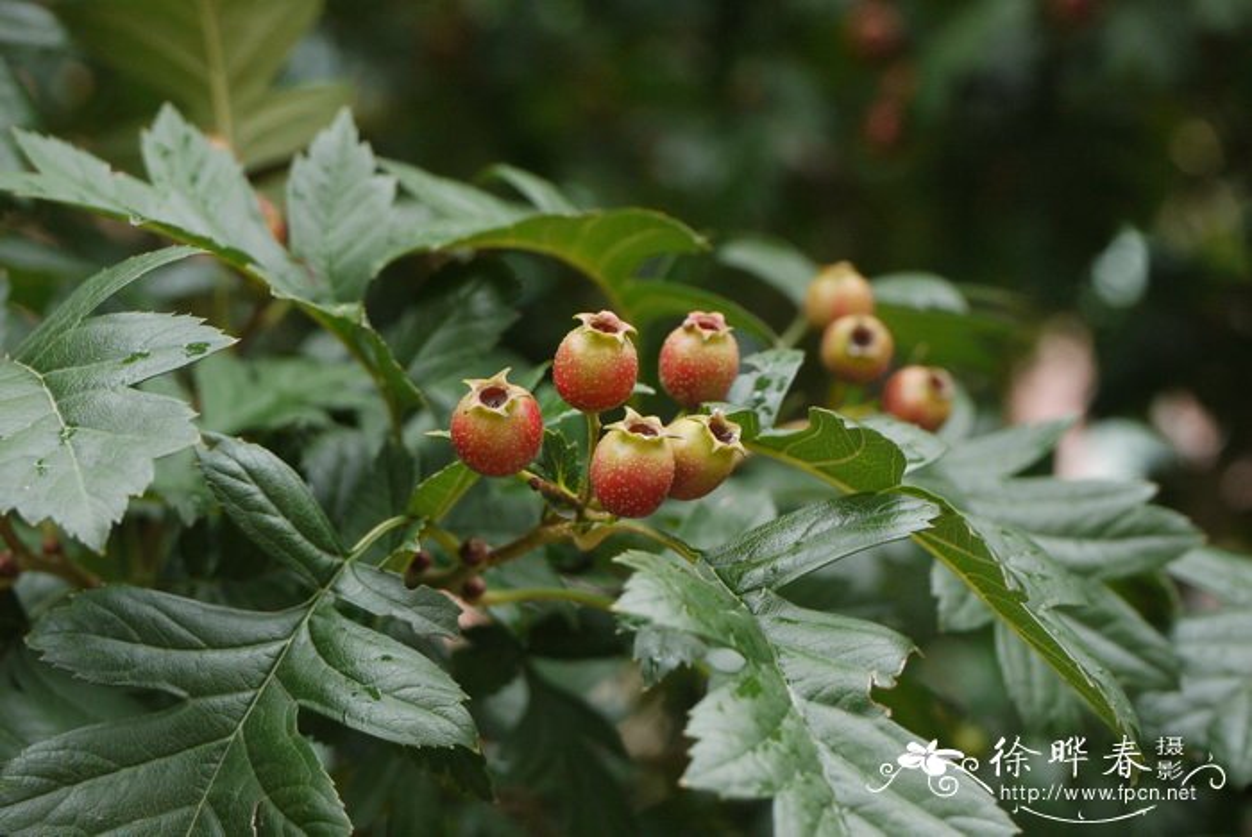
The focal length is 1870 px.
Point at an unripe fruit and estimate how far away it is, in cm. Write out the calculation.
Location: (498, 426)
Edges: (496, 374), (499, 474)
Size in the image = √((499 − 496)² + (474 − 374)²) = 100 px
Real size ≈ 1.4 cm
Depth = focal length × real size ÷ size in the image = 1870 × 1.4 ÷ 100 = 26.2 cm
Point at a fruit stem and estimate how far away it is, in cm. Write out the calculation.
Location: (546, 594)
Edges: (478, 600), (612, 600)
Size in the image = 612 − 478 = 134 px
Real size ≈ 2.0 cm
Depth = focal length × real size ÷ size in the image = 1870 × 2.0 ÷ 134 = 27.9 cm
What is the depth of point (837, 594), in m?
0.334
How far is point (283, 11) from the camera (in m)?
0.391
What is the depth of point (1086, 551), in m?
0.320
